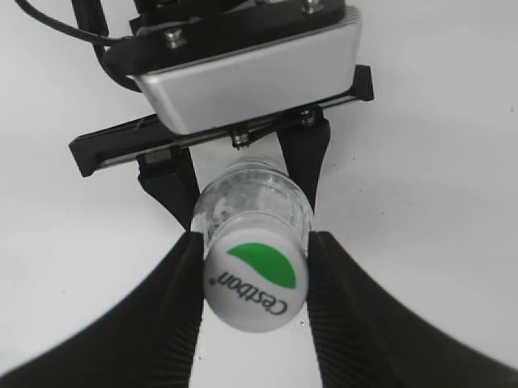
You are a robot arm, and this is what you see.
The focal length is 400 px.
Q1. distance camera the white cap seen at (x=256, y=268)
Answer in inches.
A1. 4.4 in.

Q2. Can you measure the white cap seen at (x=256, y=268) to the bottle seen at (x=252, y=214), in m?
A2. 0.017 m.

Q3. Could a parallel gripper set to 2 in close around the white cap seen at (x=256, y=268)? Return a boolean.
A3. True

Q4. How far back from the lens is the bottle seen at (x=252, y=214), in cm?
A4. 11.9 cm.

